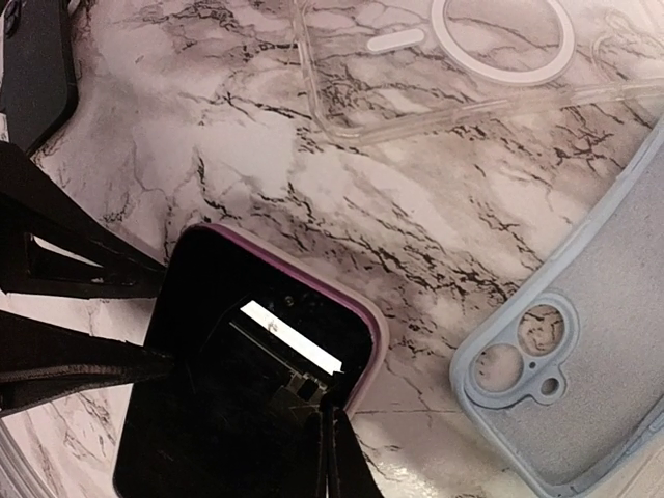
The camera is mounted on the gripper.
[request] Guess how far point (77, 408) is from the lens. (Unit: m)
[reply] Approx. 0.147 m
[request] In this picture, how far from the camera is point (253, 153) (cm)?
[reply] Approx. 12.4 cm
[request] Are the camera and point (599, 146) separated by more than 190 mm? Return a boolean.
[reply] False
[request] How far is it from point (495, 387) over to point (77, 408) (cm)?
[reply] Approx. 19.6 cm
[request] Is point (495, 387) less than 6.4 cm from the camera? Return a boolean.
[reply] False
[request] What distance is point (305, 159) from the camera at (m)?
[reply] Approx. 0.119 m
